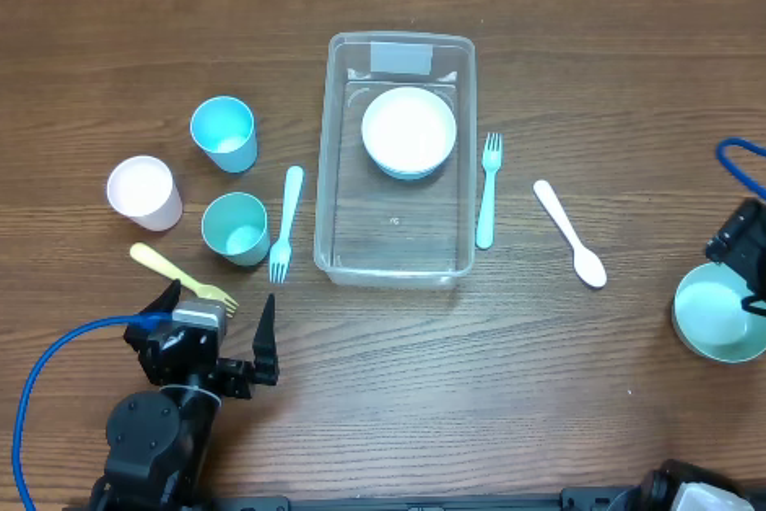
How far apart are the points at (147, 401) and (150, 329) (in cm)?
13.3
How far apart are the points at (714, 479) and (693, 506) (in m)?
0.06
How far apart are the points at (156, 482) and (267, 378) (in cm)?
17.1
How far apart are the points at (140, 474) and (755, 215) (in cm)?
56.3
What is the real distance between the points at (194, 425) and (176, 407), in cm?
7.8
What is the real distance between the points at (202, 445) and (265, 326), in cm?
12.2
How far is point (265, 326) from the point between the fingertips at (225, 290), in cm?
7.7
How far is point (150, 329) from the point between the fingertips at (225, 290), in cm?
8.7
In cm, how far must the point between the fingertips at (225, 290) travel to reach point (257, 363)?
9.6
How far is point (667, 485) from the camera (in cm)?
70.3
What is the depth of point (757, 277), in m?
0.67
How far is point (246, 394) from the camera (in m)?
0.72
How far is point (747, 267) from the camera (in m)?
0.67
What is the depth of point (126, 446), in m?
0.57
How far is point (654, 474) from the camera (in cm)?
71.2
